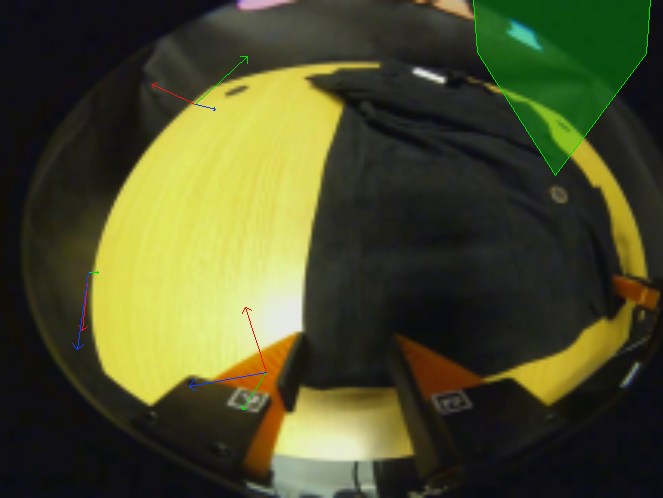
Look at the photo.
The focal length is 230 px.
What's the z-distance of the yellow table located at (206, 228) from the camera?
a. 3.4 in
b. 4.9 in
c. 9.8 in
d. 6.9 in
d
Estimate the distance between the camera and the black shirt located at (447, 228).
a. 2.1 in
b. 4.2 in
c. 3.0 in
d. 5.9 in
d
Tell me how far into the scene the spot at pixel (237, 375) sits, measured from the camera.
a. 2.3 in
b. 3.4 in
b
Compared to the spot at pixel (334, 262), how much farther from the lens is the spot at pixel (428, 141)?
1.1 in
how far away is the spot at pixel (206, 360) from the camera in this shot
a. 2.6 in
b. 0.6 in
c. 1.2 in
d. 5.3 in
d
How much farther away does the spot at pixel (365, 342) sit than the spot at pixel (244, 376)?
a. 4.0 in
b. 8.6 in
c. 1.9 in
c
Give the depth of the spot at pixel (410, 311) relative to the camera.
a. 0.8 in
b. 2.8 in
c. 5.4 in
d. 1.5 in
c
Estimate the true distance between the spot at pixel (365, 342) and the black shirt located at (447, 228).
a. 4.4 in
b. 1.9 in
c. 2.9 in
a
